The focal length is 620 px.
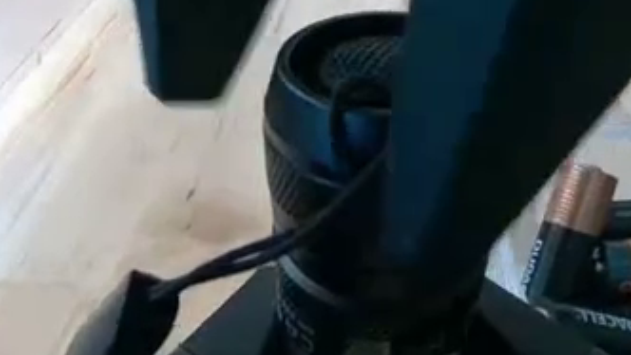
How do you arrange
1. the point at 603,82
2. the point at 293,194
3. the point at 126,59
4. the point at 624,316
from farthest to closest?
the point at 126,59, the point at 624,316, the point at 293,194, the point at 603,82

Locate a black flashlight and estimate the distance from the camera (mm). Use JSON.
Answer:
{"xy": [348, 124], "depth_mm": 63}

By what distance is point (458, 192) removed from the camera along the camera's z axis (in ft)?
0.174

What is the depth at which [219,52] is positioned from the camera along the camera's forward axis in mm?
96

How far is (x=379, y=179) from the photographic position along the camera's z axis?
0.063 metres

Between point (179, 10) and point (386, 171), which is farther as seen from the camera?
point (179, 10)

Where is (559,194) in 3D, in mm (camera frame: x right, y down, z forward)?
(62, 4, 157)

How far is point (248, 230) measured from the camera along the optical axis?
209 mm

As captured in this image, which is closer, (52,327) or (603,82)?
(603,82)

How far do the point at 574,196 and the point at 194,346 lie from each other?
114mm

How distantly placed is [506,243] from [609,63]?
6.18 inches

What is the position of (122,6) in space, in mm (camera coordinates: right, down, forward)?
(-108, -95, 342)

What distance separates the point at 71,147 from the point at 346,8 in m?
0.159

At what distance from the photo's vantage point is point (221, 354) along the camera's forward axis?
7.1cm

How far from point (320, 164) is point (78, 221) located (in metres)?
0.174

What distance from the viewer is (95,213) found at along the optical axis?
0.219 m

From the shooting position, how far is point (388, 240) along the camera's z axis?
0.210ft

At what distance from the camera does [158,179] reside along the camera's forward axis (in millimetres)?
231
